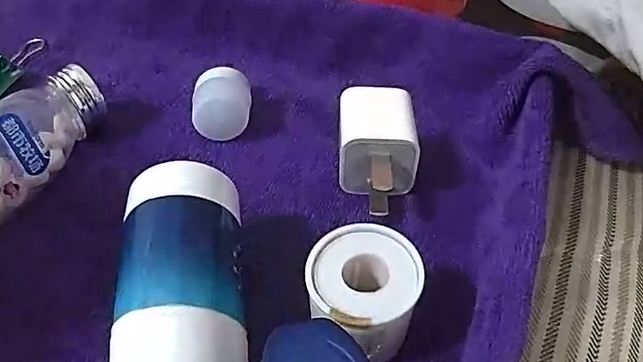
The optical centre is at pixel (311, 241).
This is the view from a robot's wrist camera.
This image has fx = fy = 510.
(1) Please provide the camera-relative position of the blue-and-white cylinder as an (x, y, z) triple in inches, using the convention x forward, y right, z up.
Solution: (4.6, -1.3, -0.5)
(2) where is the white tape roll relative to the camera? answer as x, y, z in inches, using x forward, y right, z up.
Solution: (5.3, 0.4, -0.4)
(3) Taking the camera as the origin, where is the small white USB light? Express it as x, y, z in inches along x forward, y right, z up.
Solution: (7.3, -1.5, 2.1)
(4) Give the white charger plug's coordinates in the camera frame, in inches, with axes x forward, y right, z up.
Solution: (6.4, 0.7, 1.3)
